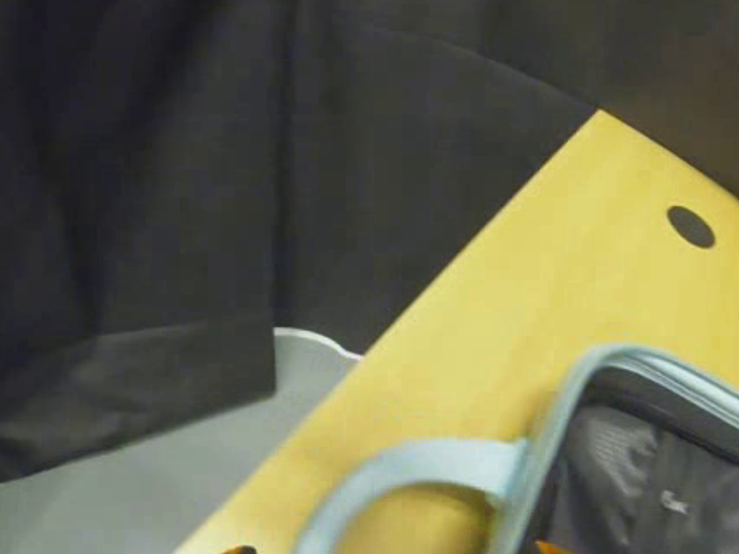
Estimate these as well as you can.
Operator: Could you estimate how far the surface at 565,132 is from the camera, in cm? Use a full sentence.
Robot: The surface at 565,132 is at a depth of 60.4 cm.
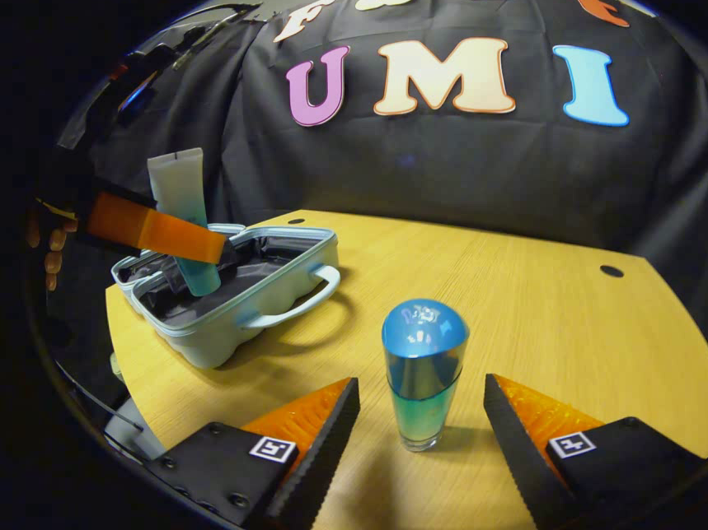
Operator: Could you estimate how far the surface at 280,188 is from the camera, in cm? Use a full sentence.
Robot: The surface at 280,188 is at a depth of 93.2 cm.
